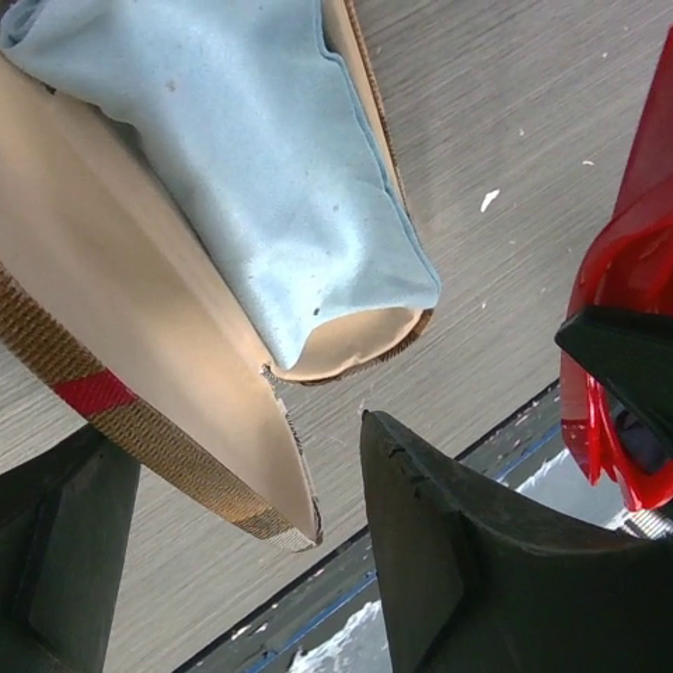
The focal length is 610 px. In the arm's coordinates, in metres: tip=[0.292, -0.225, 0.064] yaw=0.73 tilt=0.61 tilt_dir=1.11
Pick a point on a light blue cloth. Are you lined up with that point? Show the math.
Light blue cloth: at (219, 73)
Where the gripper would land if lowered vertically: (247, 413)
Offset right in the picture ≈ 0.012 m (measured in the arm's xy plane; from this camera angle, the point appears left of the landing spot)
Offset up in the picture ≈ 0.071 m
Picture right, in the arm's axes = (cos(yaw), sin(yaw)) = (cos(0.73), sin(0.73)) = (0.745, 0.667)
Picture up, in the arm's axes = (-sin(yaw), cos(yaw)) = (-0.667, 0.745)
Move = offset right × picture right + offset up × picture up = 0.012 × (0.745, 0.667) + 0.071 × (-0.667, 0.745) = (-0.038, 0.061) m
New position = tip + move = (0.292, -0.225) + (-0.038, 0.061) = (0.254, -0.164) m
Distance to move = √((-0.038)² + 0.061²) = 0.072 m
Lined up (within 0.02 m)? 0.072 ≥ 0.02, so no
